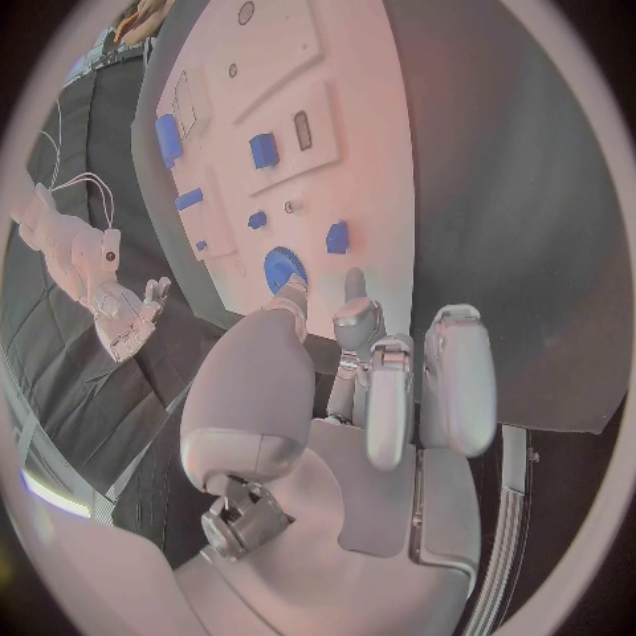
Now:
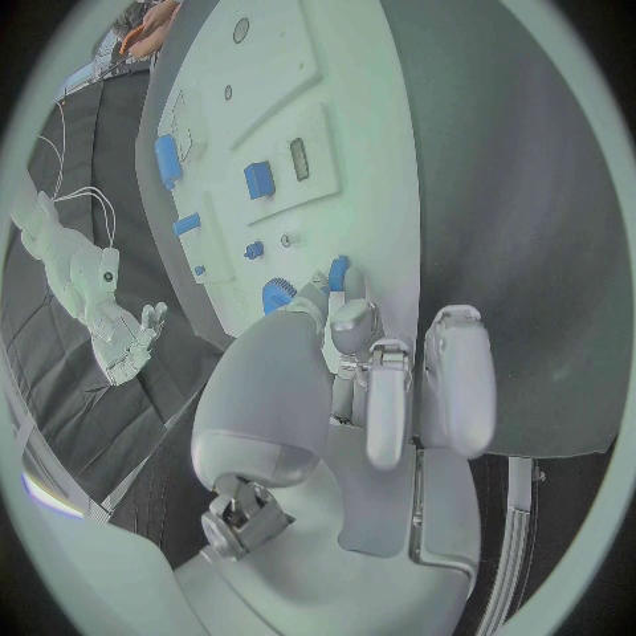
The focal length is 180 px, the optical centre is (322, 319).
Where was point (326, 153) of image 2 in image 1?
[328, 124]
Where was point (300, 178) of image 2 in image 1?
[303, 148]
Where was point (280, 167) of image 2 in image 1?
[284, 138]
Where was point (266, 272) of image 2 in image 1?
[269, 241]
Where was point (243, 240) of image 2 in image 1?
[246, 211]
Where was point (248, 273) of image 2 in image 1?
[250, 244]
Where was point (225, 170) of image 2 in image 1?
[229, 144]
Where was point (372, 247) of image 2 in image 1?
[371, 211]
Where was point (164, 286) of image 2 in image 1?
[164, 268]
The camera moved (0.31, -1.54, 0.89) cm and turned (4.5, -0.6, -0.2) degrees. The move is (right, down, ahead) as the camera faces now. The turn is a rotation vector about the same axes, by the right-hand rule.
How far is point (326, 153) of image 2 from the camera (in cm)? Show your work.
In image 1: (328, 124)
Lens distortion: too large to triangulate
Depth by eye ~ 10.0 cm
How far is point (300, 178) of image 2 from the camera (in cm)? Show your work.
In image 1: (303, 148)
Lens distortion: too large to triangulate
Depth by eye ~ 11.7 cm
